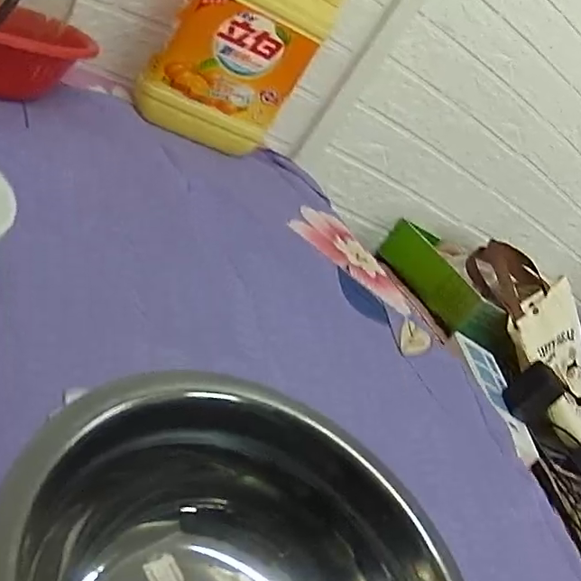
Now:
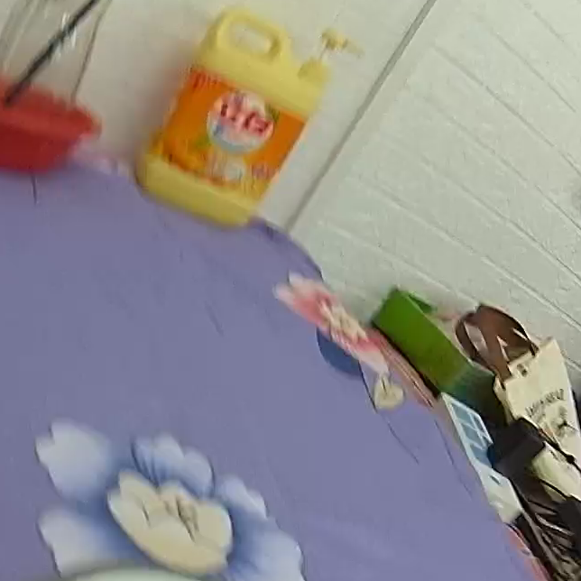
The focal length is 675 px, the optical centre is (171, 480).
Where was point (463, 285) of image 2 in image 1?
[471, 218]
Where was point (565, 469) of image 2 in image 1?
[576, 413]
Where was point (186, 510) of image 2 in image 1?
hidden
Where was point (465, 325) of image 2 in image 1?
[477, 260]
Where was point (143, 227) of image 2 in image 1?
[146, 156]
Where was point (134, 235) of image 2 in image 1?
[138, 165]
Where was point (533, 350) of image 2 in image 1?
[545, 288]
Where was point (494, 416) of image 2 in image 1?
[507, 356]
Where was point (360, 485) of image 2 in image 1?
[397, 445]
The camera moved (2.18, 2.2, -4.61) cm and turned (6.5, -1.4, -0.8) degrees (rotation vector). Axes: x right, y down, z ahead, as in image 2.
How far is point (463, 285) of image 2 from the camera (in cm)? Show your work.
Match in image 1: (471, 218)
Lens distortion: too large to triangulate
Depth by eye ≈ 103.0 cm
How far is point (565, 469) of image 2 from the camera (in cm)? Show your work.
Match in image 1: (576, 413)
Lens distortion: too large to triangulate
Depth by eye ≈ 89.8 cm
